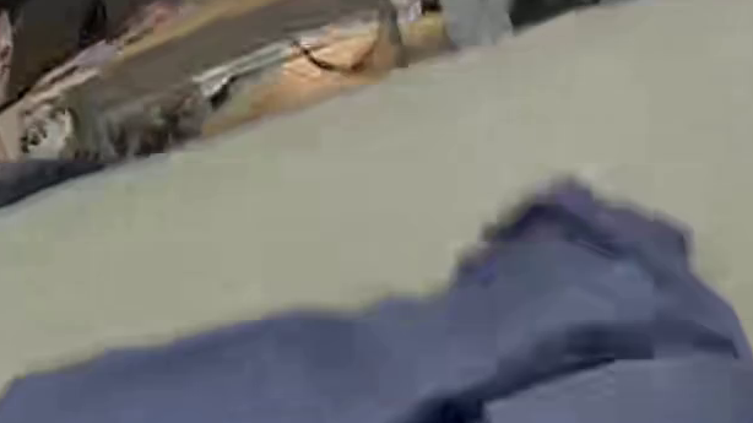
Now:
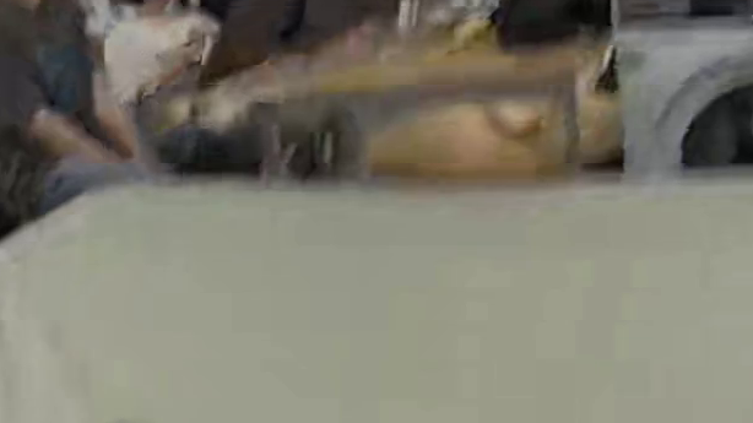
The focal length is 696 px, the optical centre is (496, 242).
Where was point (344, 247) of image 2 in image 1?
[169, 193]
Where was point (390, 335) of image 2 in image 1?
[218, 246]
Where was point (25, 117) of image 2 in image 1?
out of view
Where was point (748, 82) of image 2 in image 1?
out of view
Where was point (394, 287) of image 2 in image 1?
[220, 206]
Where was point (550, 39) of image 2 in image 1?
out of view
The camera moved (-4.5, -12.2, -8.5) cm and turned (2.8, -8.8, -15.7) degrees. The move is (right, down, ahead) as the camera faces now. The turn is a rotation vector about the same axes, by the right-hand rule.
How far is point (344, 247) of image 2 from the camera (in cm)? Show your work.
In image 1: (169, 193)
Lens distortion: too large to triangulate
Depth ≈ 97.4 cm
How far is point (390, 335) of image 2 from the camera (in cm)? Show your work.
In image 1: (218, 246)
Lens distortion: too large to triangulate
Depth ≈ 73.5 cm
